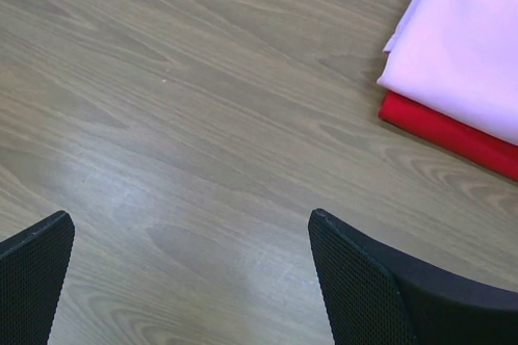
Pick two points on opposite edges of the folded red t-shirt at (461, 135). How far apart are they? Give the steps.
Physical size ≈ 2.3 cm
Edge pixels: (454, 152), (466, 125)
Size in the image = √((466 - 454)² + (152 - 125)²) = 30 px
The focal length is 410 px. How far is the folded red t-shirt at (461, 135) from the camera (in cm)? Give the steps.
Depth = focal length · physical size / size in the image = 410 · 2.3 / 30 = 31.4 cm
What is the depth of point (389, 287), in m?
0.084
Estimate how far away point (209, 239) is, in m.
0.323
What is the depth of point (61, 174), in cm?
34.1
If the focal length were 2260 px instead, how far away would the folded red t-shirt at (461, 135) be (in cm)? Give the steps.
Depth = focal length · physical size / size in the image = 2260 · 2.3 / 30 = 173.3 cm
